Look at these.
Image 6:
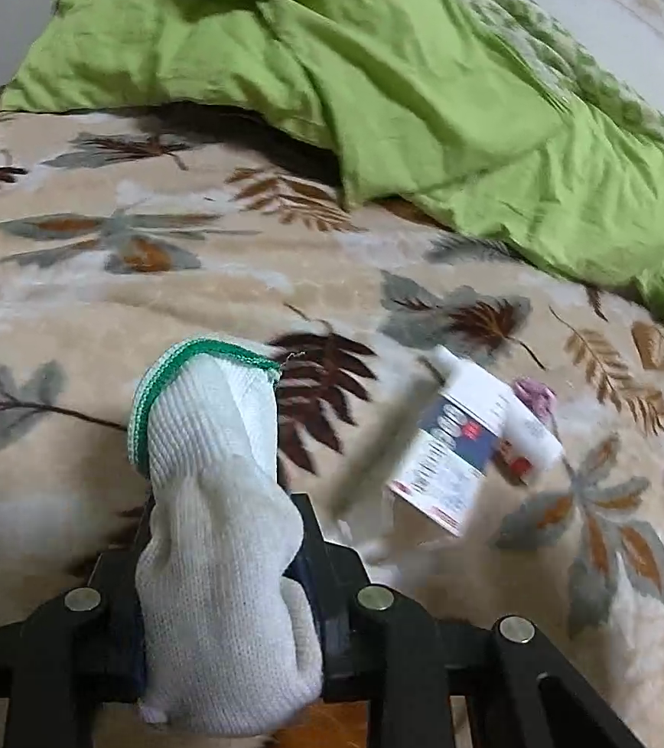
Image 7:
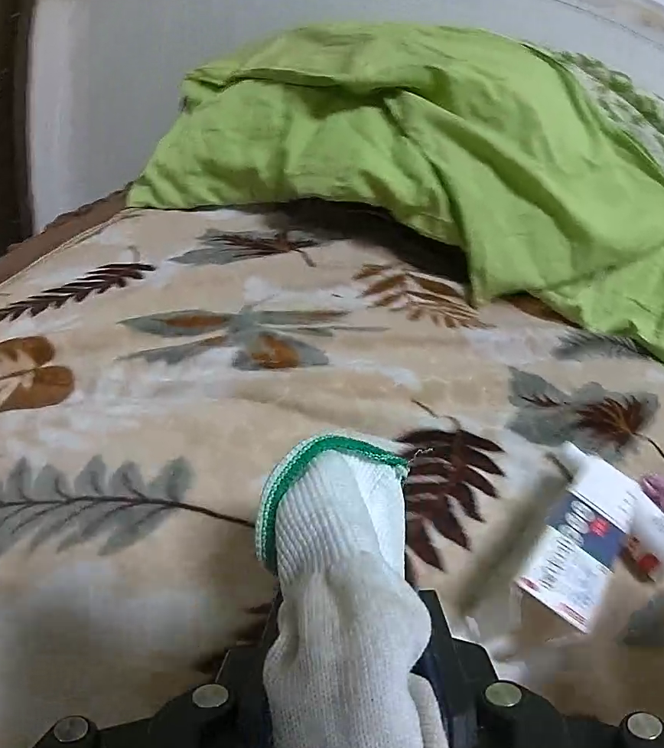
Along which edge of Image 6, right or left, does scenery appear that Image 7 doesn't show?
right
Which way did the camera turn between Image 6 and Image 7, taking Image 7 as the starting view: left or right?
right
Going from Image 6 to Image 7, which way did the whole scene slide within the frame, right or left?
right
